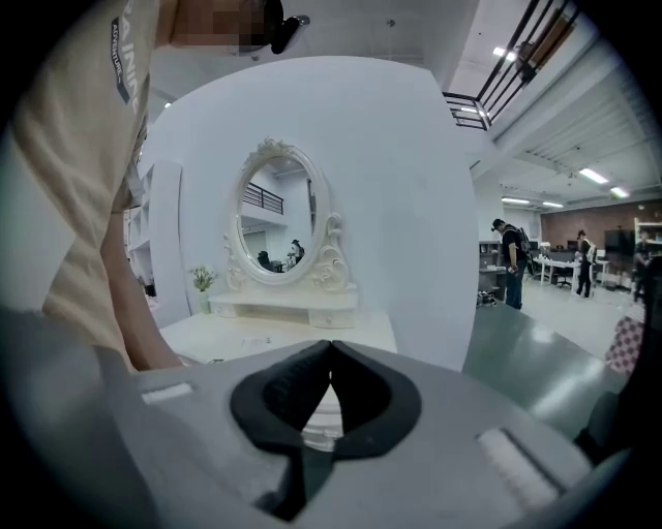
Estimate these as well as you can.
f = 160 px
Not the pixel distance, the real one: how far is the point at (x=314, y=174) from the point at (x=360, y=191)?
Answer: around 21.0 centimetres
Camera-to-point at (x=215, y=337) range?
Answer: around 49.2 centimetres
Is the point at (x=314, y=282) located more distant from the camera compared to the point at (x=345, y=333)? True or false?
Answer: true
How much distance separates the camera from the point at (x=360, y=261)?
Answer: around 64.4 centimetres
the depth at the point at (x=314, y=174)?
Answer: around 61.6 centimetres
